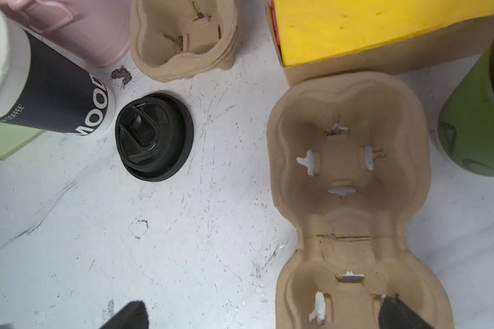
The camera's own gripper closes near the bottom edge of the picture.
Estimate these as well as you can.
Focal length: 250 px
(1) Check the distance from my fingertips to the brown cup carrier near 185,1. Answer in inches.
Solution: 10.4 inches
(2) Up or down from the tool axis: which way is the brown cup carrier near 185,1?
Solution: up
